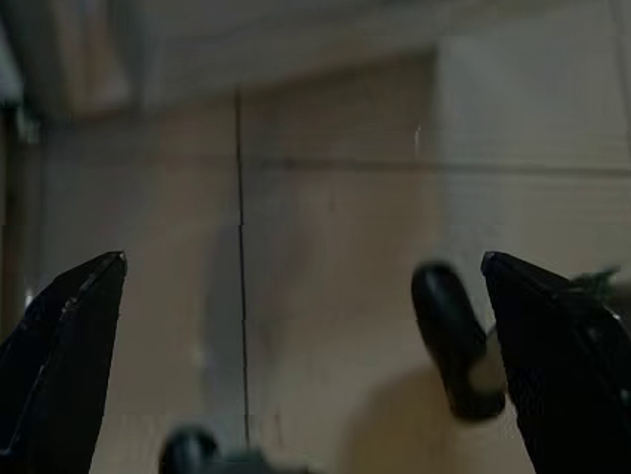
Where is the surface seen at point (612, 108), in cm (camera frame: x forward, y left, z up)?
(85.2, -41.1, 17.9)

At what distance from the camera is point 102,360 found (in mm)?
96

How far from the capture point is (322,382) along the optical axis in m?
0.68

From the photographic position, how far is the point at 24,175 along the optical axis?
58.3 cm

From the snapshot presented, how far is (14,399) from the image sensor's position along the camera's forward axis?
6.9cm

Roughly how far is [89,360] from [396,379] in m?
0.65

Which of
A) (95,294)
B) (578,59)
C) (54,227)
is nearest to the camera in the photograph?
(95,294)

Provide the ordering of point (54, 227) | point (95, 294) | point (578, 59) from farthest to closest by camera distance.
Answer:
point (578, 59)
point (54, 227)
point (95, 294)

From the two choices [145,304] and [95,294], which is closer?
[95,294]

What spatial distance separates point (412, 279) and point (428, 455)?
200mm

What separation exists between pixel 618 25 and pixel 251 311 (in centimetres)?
67.0

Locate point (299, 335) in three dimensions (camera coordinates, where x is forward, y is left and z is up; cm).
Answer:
(67.9, 1.9, -11.0)

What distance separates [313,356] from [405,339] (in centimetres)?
11.5

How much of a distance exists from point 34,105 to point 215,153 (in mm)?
202

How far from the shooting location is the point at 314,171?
0.70m

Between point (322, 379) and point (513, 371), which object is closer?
point (513, 371)

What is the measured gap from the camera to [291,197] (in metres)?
0.69

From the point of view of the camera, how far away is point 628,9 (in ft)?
2.90

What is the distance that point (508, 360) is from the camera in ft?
0.34

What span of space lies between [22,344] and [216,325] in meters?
0.58

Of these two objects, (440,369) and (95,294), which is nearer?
(95,294)

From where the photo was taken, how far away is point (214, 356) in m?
0.65

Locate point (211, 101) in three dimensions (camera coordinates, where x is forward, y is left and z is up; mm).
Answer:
(669, 120, 156)
